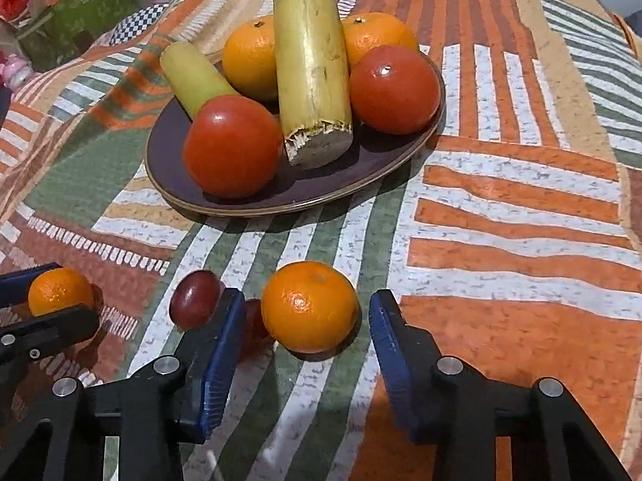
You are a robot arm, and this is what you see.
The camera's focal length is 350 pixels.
> What's the minimum gripper opening that fits around the small orange at column 309, row 305? Give it in centimeters.
3.2 centimeters
> Give me the direct distance from the small orange at column 309, row 305 to the dark purple plate at column 376, row 152. Give it in centimeters.
9.6 centimeters
> How much distance separates the camera from the red tomato at column 394, row 89? Give it in centimeters.
14.9 centimeters
